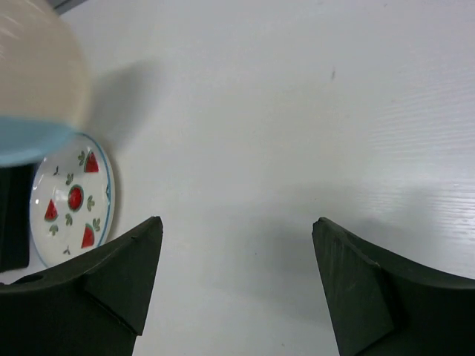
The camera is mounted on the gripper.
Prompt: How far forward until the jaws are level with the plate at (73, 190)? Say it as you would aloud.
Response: seven inches

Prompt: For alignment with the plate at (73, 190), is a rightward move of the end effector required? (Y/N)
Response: N

